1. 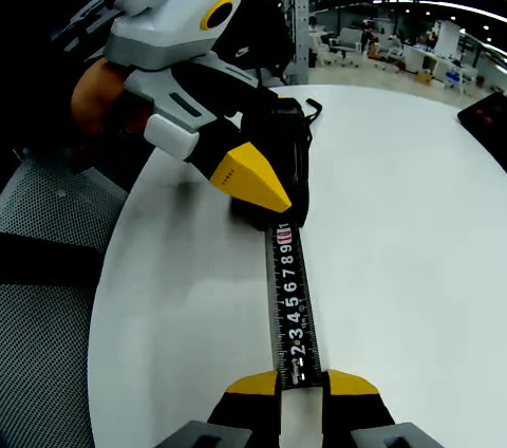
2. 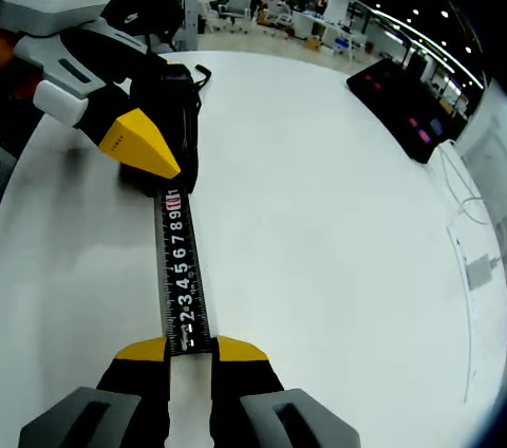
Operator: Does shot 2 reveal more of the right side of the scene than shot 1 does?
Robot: Yes.
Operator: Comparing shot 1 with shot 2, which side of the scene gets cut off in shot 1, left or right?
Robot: Right.
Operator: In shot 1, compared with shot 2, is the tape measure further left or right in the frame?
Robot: Right.
